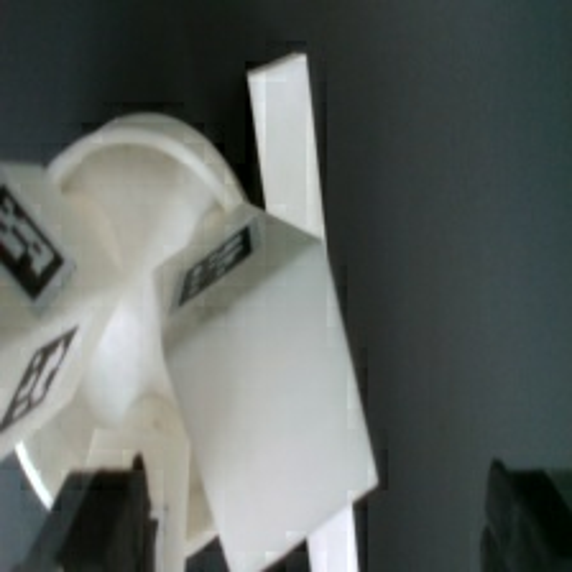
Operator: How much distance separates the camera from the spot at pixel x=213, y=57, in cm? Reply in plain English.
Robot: 16.6 cm from the camera.
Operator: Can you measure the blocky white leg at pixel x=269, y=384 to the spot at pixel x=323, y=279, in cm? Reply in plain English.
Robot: Close to 1.7 cm.
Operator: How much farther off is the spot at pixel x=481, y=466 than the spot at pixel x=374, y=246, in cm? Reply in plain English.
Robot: 3.0 cm, approximately.
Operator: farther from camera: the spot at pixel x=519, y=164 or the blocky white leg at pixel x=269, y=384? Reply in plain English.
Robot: The spot at pixel x=519, y=164.
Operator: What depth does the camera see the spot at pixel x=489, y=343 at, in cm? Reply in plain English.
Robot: The spot at pixel x=489, y=343 sits about 20.6 cm away.
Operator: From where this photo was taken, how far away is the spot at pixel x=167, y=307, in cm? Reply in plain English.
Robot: It's roughly 10.4 cm from the lens.
